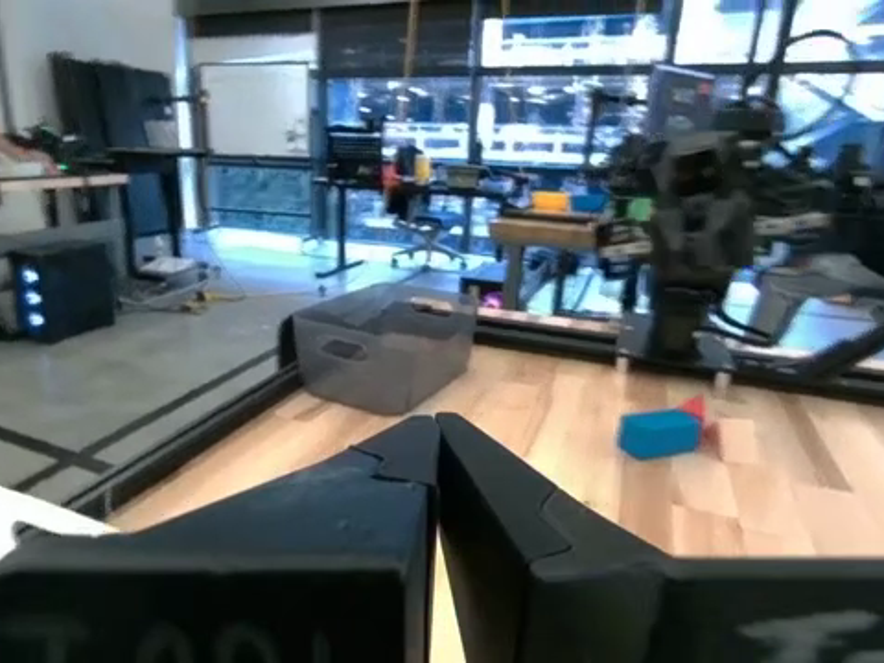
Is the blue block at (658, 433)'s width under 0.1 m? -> Yep.
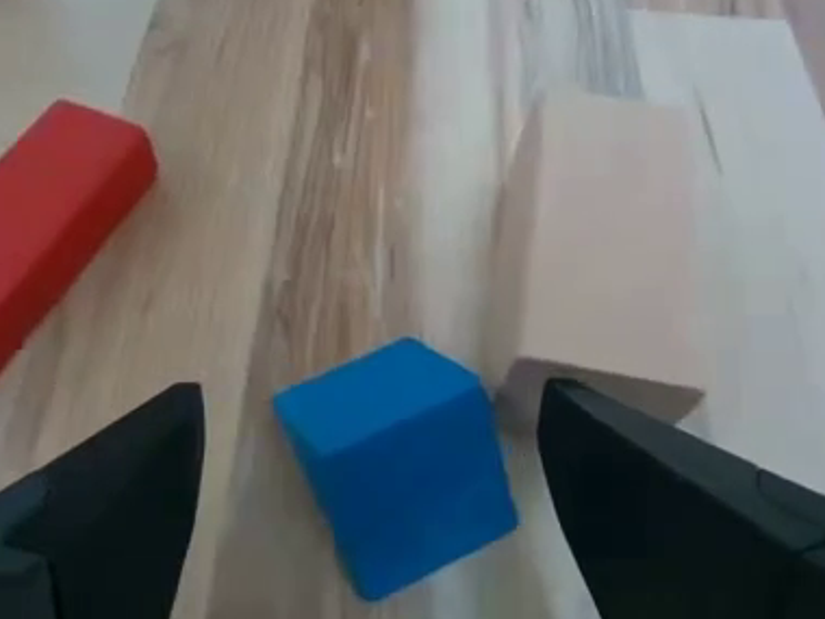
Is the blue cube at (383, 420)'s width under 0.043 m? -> Yep.
